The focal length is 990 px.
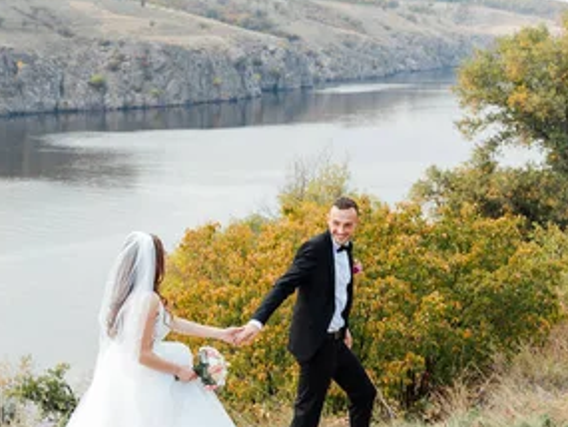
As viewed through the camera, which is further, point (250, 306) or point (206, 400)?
point (250, 306)

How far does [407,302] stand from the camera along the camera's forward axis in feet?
32.3

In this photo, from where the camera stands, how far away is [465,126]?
2880 centimetres

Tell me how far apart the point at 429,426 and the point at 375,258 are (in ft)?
8.94

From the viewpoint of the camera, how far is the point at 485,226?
11177 millimetres

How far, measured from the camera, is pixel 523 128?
2771cm

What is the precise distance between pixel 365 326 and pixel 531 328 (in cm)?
203

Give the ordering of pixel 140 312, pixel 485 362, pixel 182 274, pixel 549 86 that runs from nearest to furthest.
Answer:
pixel 140 312 < pixel 485 362 < pixel 182 274 < pixel 549 86

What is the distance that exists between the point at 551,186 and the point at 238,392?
18.0 m

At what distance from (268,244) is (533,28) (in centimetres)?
1923

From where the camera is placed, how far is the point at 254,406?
981 cm

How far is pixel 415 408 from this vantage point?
9.41 metres

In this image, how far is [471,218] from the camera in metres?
11.6

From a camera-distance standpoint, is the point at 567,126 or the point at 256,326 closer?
the point at 256,326

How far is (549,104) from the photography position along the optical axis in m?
26.6

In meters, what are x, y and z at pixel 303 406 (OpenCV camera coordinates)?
(0.12, 1.16, 5.91)

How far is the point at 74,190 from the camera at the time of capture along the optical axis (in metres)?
54.1

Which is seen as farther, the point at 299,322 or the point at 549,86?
the point at 549,86

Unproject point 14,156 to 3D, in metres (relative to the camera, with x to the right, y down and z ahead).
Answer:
(-18.62, -3.91, 68.89)

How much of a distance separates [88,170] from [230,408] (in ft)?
172

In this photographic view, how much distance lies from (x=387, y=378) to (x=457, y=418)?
1972mm

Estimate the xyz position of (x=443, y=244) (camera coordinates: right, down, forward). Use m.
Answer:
(1.80, 0.35, 11.08)

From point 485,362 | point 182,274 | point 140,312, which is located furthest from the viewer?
point 182,274
